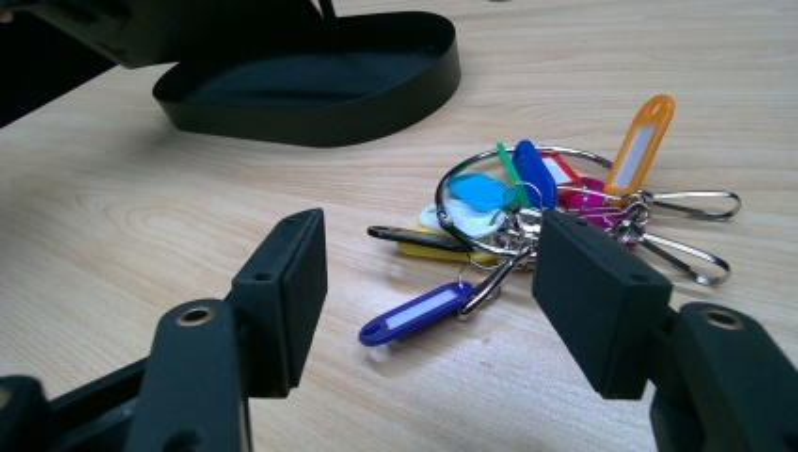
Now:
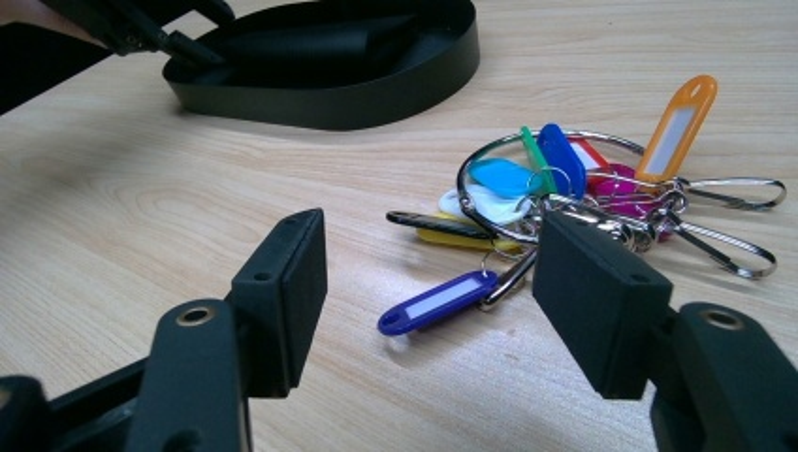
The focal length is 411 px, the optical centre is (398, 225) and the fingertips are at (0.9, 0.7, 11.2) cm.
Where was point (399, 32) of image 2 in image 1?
[384, 52]
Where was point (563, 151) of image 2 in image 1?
[536, 166]
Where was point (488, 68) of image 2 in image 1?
[468, 86]
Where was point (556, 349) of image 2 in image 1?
[528, 356]
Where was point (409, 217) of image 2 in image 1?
[389, 232]
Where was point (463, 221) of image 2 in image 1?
[441, 234]
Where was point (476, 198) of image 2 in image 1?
[453, 212]
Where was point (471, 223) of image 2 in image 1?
[448, 236]
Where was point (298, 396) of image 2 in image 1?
[282, 406]
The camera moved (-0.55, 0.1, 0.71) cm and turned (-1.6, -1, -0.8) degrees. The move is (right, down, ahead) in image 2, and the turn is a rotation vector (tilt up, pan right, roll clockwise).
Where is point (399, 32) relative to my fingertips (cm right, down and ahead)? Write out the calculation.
Same point in image 1: (384, 52)
Lens distortion: small
With the camera's turn undone = (384, 52) rotated by (1.6, 1, 0.8) degrees = (394, 38)
Disparity in y = 38 − 32 = 6 px, too small to triangulate
Depth ≈ 32.8 cm
Right of the camera = (x − centre x) × depth ÷ focal length = (399 − 398) × 32.8 ÷ 411 = 0.1 cm
Down from the camera = (y − centre y) × depth ÷ focal length = (32 − 225) × 32.8 ÷ 411 = -15.4 cm
From the fingertips = (right, down, depth) − fingertips = (0.1, -15.4, 32.8) − (0.9, 0.7, 11.2) = (-0.8, -16.1, 21.6) cm
Would closing now pinch that exact spot? no
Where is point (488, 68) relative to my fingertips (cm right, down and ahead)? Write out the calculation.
Same point in image 1: (468, 86)
Lens distortion: small
With the camera's turn undone = (468, 86) rotated by (1.6, 1, 0.8) degrees = (478, 74)
Disparity in x = 478 − 488 = -10 px
Pixels from centre = 478 − 398 = 80 px
Depth = (focal length × move right − pixels from centre × move ahead) ÷ disparity = (411 × (-0.55) − 80 × 0.71) ÷ (-10) = (-226.05 − 56.8) ÷ (-10) = -282.85 ÷ (-10) = 28.3 cm
Right of the camera = (x − centre x) × depth ÷ focal length = (488 − 398) × 28.3 ÷ 411 = 6.2 cm
Down from the camera = (y − centre y) × depth ÷ focal length = (68 − 225) × 28.3 ÷ 411 = -10.8 cm
From the fingertips = (right, down, depth) − fingertips = (6.2, -10.8, 28.3) − (0.9, 0.7, 11.2) = (5.3, -11.5, 17.1) cm
Would closing now pinch that exact spot? no
